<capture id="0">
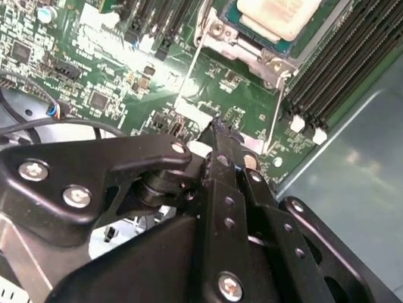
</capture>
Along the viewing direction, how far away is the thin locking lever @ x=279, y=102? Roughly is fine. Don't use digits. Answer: Twenty-two centimetres.
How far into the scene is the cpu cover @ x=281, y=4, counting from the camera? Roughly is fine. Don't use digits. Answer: Eighteen centimetres.
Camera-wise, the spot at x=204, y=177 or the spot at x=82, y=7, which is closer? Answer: The spot at x=204, y=177.
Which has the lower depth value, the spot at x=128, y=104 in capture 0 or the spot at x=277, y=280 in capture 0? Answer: The spot at x=277, y=280 in capture 0.
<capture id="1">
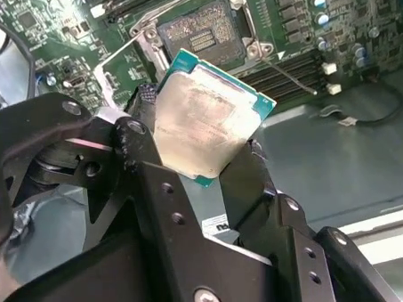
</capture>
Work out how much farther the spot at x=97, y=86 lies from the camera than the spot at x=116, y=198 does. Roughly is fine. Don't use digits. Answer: Twenty-one centimetres.
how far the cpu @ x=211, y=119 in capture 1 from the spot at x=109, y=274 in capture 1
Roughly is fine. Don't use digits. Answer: Nine centimetres.
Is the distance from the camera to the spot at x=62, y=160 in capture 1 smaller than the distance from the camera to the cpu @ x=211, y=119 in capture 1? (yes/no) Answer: Yes.
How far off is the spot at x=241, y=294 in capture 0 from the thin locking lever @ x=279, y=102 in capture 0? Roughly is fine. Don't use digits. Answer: Eighteen centimetres.
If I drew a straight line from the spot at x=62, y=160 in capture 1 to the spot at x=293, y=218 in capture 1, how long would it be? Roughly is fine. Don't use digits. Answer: Seven centimetres.
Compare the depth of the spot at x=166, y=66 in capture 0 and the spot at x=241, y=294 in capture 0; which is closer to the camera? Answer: The spot at x=241, y=294 in capture 0.
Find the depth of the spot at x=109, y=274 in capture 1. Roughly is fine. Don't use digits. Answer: Six centimetres.
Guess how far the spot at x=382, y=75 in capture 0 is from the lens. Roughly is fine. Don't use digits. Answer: Twenty-one centimetres.
